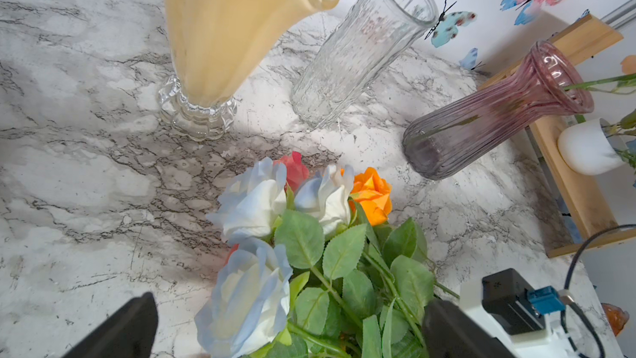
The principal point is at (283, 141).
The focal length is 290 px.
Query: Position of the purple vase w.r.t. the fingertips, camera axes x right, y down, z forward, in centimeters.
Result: [23.1, -6.8, 31.4]
